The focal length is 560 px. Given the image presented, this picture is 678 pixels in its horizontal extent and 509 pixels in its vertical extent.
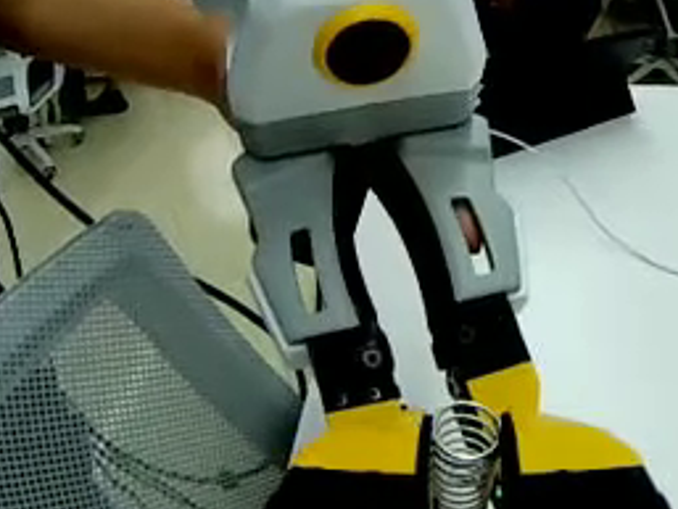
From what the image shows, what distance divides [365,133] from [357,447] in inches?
4.09

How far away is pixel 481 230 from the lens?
0.17 metres

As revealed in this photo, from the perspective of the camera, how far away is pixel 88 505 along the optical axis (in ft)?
0.82

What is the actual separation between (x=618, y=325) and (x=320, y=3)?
0.33 metres

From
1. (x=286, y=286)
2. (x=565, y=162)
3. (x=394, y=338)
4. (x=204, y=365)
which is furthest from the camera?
(x=565, y=162)

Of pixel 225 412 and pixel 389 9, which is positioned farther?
pixel 225 412

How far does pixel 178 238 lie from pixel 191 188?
33.9cm

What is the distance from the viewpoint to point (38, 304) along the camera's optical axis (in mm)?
244

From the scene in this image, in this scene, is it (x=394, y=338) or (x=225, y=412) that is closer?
(x=225, y=412)

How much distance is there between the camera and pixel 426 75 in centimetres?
15.1

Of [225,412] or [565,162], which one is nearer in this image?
[225,412]

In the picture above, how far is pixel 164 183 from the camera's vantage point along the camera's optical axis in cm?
227.6

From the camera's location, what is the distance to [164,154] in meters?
2.48

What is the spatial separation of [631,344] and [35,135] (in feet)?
9.55

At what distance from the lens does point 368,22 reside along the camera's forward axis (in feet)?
0.42

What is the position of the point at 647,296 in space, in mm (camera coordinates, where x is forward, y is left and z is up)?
(369, -225, -39)

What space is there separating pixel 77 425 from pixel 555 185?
45.2 cm

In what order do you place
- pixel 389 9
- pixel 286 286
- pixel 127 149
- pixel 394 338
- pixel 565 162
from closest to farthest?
1. pixel 389 9
2. pixel 286 286
3. pixel 394 338
4. pixel 565 162
5. pixel 127 149

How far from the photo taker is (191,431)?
0.31 metres

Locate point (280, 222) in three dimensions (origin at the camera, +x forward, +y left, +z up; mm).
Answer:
(167, 18, 9)

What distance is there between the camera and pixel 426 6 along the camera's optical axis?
0.13 metres

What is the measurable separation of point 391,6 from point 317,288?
8.0 cm

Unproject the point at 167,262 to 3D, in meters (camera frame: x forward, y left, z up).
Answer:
(0.300, 0.095, -0.007)
